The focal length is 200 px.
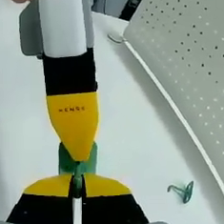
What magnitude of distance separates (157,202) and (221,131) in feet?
0.69

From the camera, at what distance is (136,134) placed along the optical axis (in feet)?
1.18

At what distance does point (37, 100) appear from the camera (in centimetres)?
29.7

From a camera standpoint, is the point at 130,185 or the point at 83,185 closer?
the point at 83,185

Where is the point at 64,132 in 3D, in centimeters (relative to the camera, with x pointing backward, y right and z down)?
(-11.1, -2.6, 1.2)

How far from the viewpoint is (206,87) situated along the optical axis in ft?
1.34

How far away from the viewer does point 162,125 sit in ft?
1.37

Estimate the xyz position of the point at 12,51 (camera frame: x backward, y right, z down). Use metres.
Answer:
(-0.331, -0.184, -0.110)

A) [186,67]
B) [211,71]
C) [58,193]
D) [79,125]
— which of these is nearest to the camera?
[58,193]

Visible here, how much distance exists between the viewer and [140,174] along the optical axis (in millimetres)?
309

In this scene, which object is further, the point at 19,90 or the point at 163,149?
the point at 163,149

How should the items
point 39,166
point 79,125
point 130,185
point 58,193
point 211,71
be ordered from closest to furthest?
point 58,193
point 79,125
point 39,166
point 130,185
point 211,71

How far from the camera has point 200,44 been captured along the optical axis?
405 mm

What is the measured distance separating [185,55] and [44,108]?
1.107 feet

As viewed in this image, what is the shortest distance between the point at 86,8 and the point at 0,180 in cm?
20.7

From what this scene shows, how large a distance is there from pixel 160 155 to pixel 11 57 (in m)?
0.33

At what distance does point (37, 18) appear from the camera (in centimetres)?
8.3

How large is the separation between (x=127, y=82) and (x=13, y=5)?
0.37 metres

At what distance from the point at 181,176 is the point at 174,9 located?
382 millimetres

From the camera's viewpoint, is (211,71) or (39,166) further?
(211,71)

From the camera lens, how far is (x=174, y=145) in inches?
15.59

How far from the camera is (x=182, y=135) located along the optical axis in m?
0.43

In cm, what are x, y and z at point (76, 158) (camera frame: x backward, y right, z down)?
(-12.3, -2.1, 3.0)
